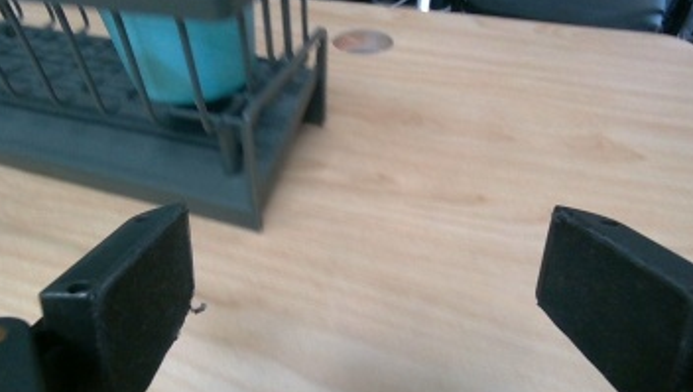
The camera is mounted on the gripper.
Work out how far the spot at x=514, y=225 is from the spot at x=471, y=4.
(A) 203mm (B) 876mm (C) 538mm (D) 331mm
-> B
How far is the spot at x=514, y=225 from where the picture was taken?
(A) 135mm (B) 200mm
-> B
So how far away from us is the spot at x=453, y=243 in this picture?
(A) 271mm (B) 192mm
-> B
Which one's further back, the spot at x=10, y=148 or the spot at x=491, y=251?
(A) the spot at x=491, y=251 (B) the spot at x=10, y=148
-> B
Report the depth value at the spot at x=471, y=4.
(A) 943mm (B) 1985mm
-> A
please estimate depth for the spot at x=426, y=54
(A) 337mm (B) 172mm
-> A
